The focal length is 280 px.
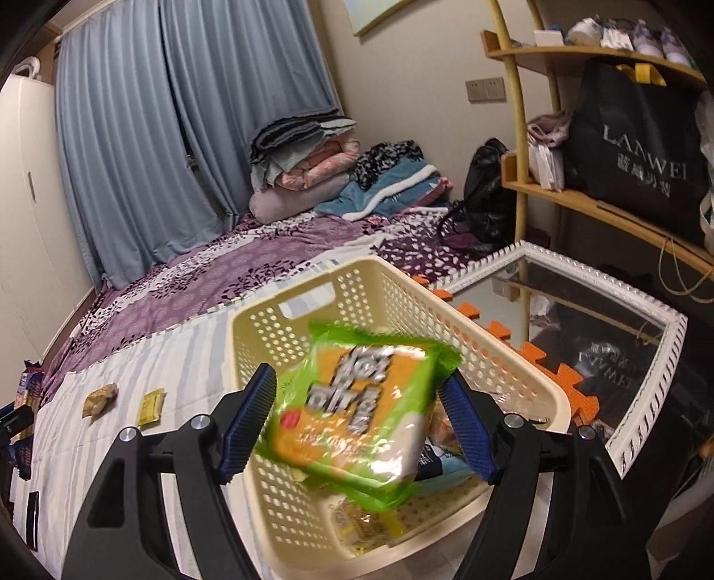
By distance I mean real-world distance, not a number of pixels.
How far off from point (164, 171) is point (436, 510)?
1.734 m

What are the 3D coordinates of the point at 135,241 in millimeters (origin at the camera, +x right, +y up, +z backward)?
(-1281, 308, -1192)

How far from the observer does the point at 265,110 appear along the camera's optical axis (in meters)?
1.387

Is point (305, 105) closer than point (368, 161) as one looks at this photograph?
No

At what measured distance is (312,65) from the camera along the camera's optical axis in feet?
4.173

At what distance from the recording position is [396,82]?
1.021 m

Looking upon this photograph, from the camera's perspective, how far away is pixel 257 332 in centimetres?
31.3

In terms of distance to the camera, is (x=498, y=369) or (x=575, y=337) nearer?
(x=498, y=369)

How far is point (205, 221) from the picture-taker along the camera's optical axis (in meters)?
1.373

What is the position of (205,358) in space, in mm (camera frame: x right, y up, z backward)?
(-261, -112, -415)

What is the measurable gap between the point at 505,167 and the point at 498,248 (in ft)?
0.757

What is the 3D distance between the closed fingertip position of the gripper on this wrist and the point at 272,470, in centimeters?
11.0

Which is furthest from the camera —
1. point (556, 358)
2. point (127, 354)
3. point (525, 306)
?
point (127, 354)

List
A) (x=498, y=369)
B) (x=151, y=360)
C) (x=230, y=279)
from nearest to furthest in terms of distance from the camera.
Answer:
(x=498, y=369)
(x=151, y=360)
(x=230, y=279)

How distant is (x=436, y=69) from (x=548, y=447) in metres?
1.223

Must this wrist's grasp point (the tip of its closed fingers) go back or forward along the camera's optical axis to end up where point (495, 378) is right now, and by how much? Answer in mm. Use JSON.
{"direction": "forward", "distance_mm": 51}

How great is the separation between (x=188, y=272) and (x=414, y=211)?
3.390 ft

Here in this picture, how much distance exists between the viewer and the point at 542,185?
17.49 inches

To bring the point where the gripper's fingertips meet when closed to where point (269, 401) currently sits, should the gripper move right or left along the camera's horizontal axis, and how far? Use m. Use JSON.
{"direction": "left", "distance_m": 0.035}

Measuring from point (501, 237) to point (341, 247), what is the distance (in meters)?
0.501

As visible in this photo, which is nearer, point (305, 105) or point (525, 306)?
point (525, 306)

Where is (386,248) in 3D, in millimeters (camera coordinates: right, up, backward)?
(93, 138, -826)

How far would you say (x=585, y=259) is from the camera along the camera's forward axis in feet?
2.019

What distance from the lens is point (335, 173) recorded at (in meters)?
1.298

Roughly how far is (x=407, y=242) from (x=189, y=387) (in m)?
0.712

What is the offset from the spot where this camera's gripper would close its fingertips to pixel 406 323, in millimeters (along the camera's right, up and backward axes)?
(56, 4, -176)

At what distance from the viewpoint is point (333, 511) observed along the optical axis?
0.591 feet
